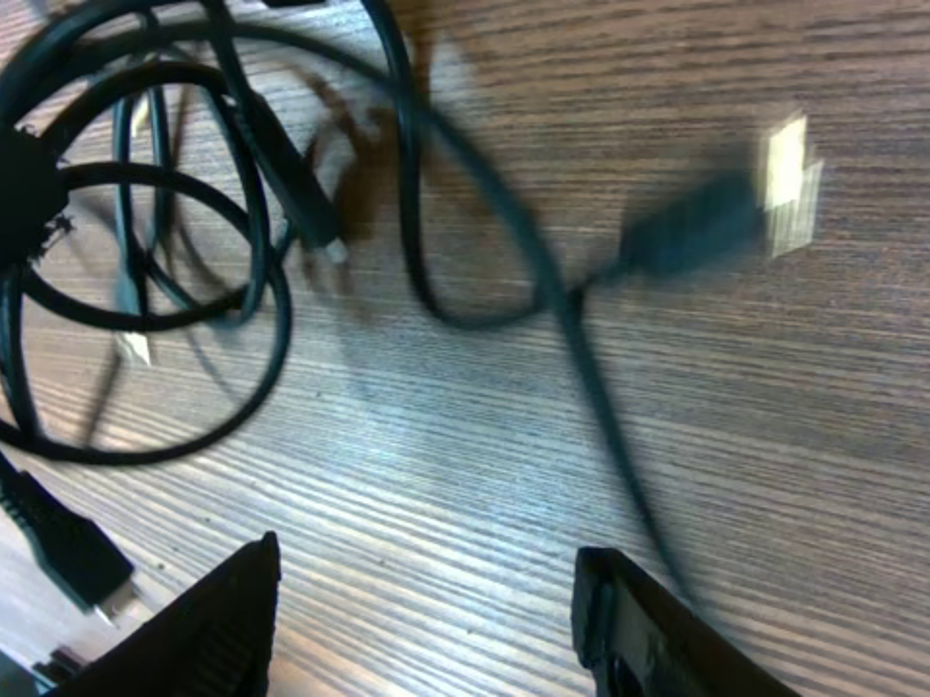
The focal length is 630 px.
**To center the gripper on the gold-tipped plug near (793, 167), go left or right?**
My answer: right.

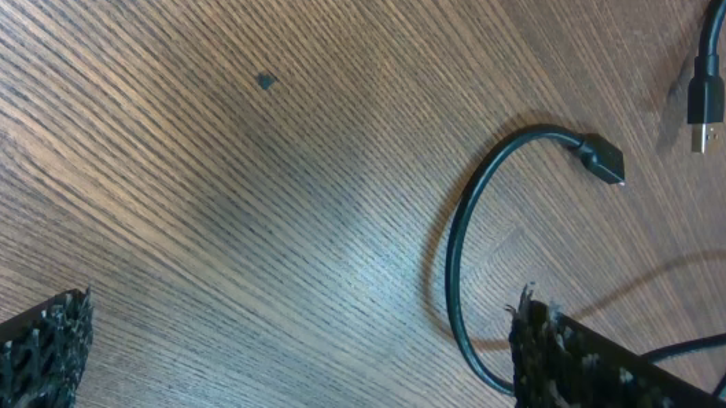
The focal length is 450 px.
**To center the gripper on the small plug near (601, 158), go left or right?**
My answer: right.

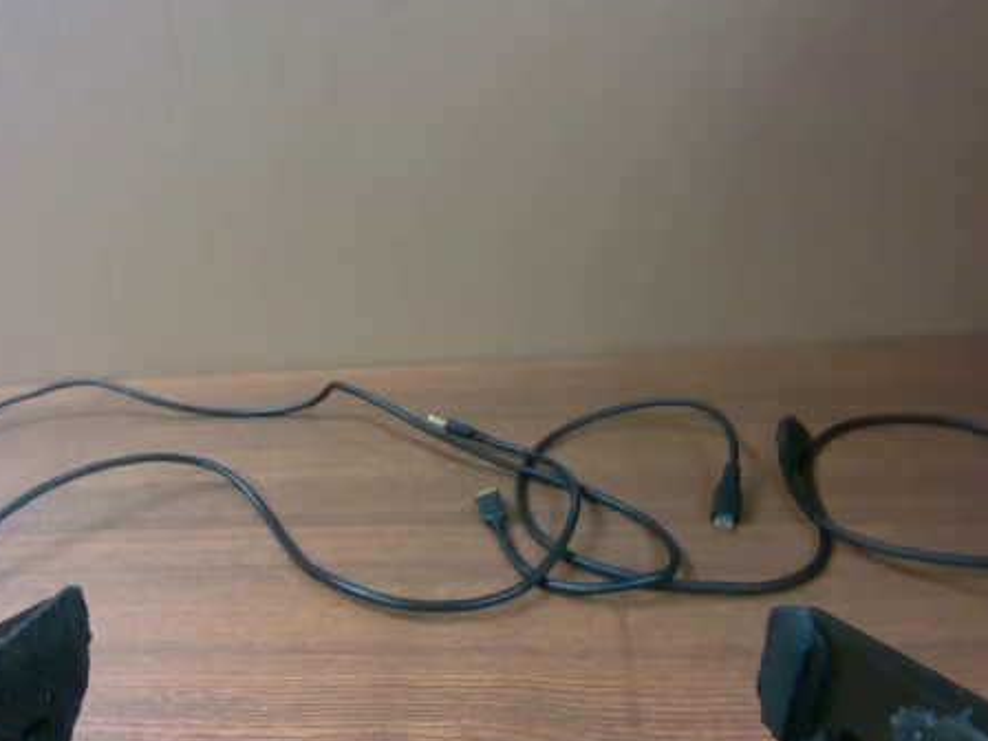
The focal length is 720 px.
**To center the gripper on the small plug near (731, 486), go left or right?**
My answer: right.

